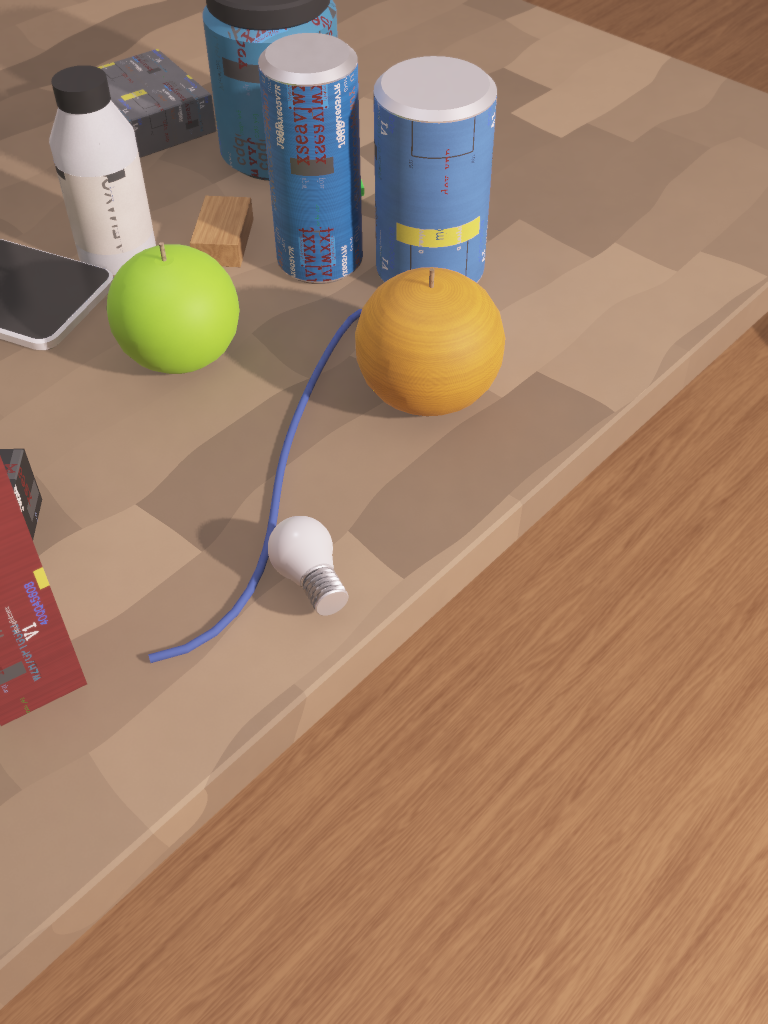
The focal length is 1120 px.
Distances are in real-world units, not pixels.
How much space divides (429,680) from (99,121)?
0.828 m

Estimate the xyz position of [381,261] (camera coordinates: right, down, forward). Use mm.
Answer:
(-1, -149, 663)

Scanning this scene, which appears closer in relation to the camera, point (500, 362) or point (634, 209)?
point (500, 362)

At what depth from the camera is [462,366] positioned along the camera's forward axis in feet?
1.815

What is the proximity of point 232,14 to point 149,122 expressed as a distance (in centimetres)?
11.8

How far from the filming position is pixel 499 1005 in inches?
41.91

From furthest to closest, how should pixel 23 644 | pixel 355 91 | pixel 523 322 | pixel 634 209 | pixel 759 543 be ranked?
pixel 759 543, pixel 634 209, pixel 523 322, pixel 355 91, pixel 23 644

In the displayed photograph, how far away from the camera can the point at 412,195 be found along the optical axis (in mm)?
611

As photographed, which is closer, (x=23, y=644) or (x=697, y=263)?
(x=23, y=644)

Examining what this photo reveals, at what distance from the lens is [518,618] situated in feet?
4.473

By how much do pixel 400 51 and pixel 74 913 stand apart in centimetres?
69.0

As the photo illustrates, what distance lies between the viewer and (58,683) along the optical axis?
1.569 ft

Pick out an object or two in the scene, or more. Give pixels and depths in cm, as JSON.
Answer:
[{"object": "bottle", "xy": [98, 170], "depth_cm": 63.2}, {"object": "can", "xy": [313, 155], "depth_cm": 60.8}]

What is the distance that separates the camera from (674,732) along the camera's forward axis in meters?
1.258

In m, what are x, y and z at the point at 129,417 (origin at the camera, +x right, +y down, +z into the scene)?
(-0.137, -0.051, 0.602)

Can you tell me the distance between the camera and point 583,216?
0.722 m

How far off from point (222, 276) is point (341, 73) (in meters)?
0.122

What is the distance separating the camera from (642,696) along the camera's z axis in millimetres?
1289
